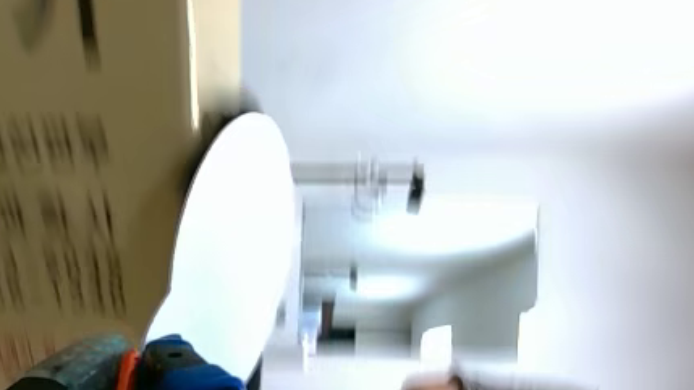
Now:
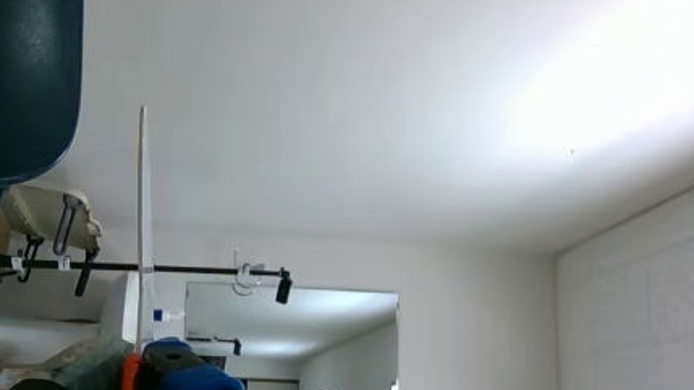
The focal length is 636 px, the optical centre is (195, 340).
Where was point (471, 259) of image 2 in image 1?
[620, 177]
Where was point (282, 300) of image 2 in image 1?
[413, 208]
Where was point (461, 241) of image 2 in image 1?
[610, 156]
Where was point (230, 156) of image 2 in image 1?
[353, 61]
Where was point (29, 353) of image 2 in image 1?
hidden
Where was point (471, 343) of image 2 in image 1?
[617, 271]
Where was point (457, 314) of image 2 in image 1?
[601, 239]
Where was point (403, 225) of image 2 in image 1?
[543, 139]
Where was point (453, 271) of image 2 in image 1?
[598, 190]
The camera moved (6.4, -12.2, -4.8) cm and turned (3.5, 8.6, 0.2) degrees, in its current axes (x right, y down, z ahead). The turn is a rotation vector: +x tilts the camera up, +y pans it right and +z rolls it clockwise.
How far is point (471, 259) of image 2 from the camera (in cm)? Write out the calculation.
Match in image 1: (620, 177)
Lens distortion: too large to triangulate
Estimated depth ≈ 253.8 cm
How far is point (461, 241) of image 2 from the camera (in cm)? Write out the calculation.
Match in image 1: (610, 156)
Lens distortion: too large to triangulate
Estimated depth ≈ 247.9 cm
